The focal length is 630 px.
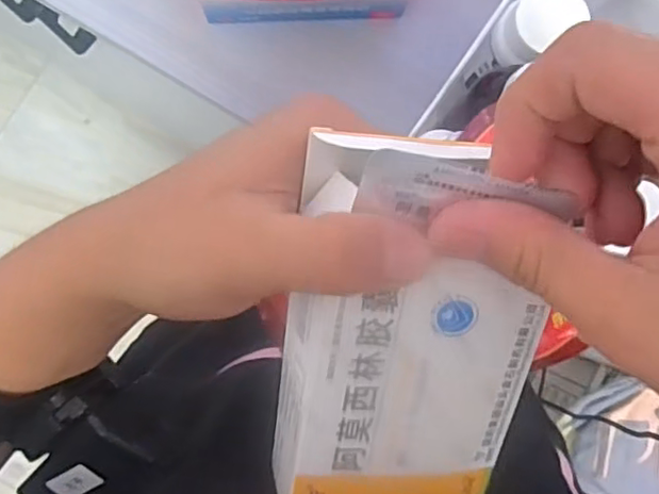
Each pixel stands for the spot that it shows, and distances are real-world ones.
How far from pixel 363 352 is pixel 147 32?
0.346 metres

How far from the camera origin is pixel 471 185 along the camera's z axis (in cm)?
17.1

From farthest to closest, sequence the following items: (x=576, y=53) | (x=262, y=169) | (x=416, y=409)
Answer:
(x=416, y=409)
(x=262, y=169)
(x=576, y=53)

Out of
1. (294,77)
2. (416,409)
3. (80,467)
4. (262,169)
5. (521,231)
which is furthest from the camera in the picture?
(294,77)

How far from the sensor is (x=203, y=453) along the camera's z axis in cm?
25.0

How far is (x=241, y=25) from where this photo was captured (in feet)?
1.444

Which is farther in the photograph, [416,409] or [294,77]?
[294,77]

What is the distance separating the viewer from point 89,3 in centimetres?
44.7

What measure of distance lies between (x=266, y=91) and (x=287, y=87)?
0.62 inches

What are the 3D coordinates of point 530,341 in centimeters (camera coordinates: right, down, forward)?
(6.3, 2.9, 20.0)

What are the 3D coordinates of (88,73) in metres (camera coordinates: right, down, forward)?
(-0.516, -0.374, 1.330)

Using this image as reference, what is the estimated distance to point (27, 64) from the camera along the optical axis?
50.27 inches

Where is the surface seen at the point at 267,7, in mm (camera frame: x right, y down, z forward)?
(-42, -163, 416)

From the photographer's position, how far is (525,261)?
163 mm

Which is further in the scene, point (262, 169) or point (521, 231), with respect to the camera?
point (262, 169)

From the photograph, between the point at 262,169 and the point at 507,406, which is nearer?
the point at 262,169

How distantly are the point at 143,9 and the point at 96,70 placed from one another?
97.6cm

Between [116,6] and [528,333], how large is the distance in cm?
38.7

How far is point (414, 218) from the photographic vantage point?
0.581 feet

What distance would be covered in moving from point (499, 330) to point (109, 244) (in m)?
0.123

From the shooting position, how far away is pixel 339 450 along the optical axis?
210 millimetres

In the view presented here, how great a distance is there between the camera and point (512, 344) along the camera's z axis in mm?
200

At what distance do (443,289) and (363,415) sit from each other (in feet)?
0.163
